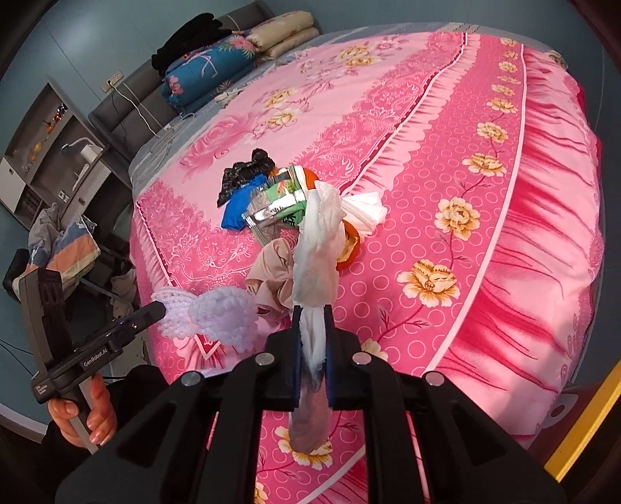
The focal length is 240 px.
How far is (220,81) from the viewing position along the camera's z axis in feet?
3.737

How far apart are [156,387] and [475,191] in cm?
47.3

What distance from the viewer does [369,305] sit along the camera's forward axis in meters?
0.201

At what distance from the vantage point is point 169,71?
952 millimetres

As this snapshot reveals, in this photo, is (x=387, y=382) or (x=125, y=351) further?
(x=125, y=351)

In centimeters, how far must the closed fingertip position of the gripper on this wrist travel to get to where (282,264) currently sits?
8.8

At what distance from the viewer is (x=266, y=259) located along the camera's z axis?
0.217 meters

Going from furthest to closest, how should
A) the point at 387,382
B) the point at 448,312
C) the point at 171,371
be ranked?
the point at 171,371
the point at 448,312
the point at 387,382

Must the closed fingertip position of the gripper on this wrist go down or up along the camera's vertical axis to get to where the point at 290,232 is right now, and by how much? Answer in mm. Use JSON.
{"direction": "up", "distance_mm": 59}

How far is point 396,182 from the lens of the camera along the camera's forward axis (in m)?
0.265

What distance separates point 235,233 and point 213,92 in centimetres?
139.3

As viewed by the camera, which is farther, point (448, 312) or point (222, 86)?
point (222, 86)

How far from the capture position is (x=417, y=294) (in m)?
0.187

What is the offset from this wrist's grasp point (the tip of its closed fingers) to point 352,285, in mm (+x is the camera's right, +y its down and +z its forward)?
(37, -5, 89)

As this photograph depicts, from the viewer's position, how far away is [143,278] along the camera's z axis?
407 millimetres

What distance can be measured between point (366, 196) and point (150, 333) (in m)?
0.372

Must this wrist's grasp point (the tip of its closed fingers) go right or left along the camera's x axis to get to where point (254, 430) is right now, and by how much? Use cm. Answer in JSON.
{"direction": "left", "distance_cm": 1.7}

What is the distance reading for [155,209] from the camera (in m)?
0.549

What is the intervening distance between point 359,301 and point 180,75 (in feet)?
4.995

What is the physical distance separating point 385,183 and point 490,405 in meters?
0.260

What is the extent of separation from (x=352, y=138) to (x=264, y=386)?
0.363m

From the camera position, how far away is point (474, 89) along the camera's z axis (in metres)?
0.285

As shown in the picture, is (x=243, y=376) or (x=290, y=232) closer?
(x=243, y=376)

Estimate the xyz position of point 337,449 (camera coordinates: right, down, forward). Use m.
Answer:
(0.020, 0.158, 0.141)

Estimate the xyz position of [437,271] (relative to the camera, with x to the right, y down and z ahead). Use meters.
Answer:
(0.110, 0.017, 0.190)

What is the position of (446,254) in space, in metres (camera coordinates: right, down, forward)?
(0.123, 0.002, 0.194)

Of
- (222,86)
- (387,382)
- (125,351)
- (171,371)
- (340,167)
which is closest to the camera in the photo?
(387,382)
